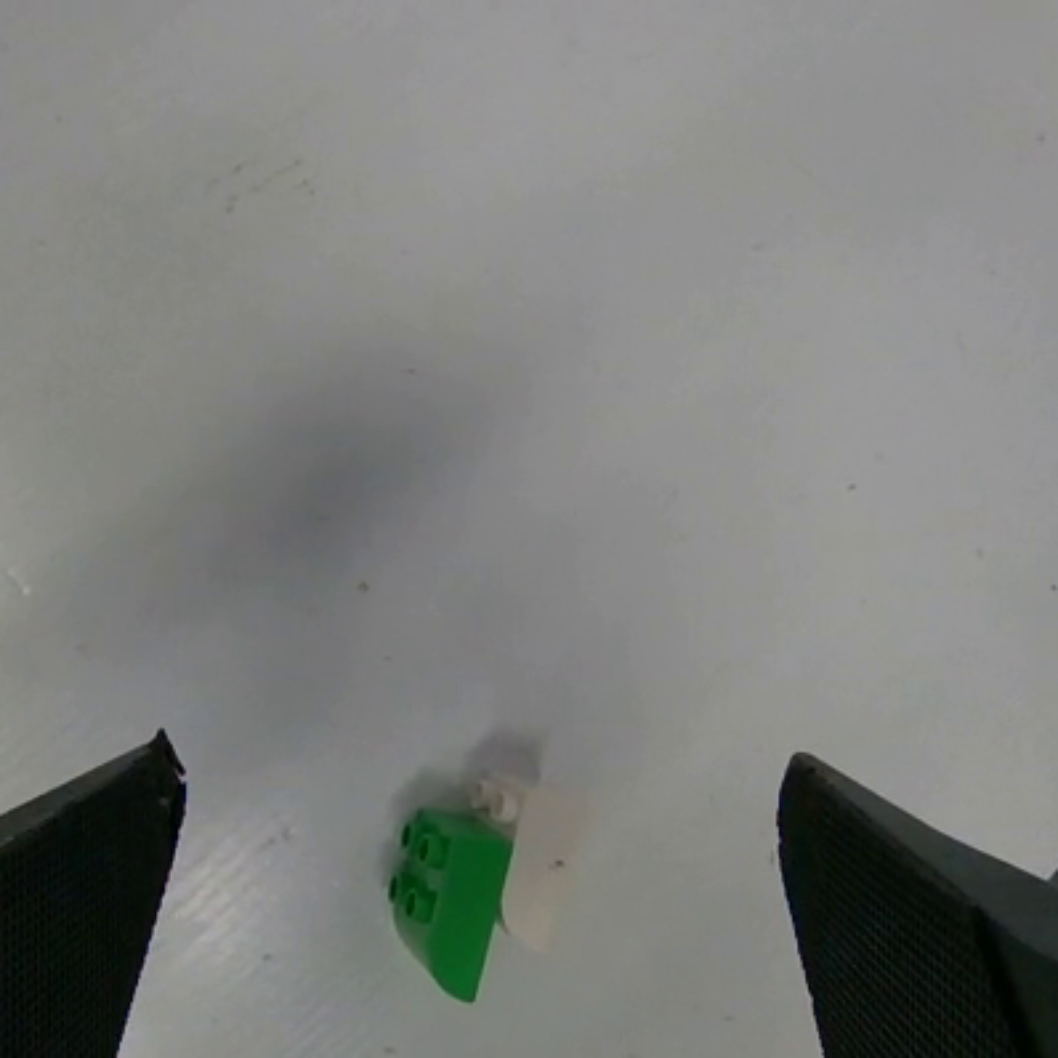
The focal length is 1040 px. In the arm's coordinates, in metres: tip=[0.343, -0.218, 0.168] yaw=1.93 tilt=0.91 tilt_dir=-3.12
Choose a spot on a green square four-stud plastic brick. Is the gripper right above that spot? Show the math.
Green square four-stud plastic brick: at (450, 878)
Where the gripper would land: (276, 685)
Offset right in the image ≈ 0.043 m
Offset up in the image ≈ -0.053 m
Image right, in the arm's axes = (cos(yaw), sin(yaw)) = (cos(1.93), sin(1.93)) = (-0.352, 0.936)
Image up, in the arm's axes = (-sin(yaw), cos(yaw)) = (-0.936, -0.352)
Move = offset right * image right + offset up * image up = 0.043 * (-0.352, 0.936) + (-0.053) * (-0.936, -0.352) = (0.034, 0.059) m
Goal = tip + move = (0.343, -0.218) + (0.034, 0.059) = (0.377, -0.159) m
Length of the move = sqrt(0.034^2 + 0.059^2) = 0.068 m
Lined up (within 0.02 m)? 0.068 >= 0.02, so no
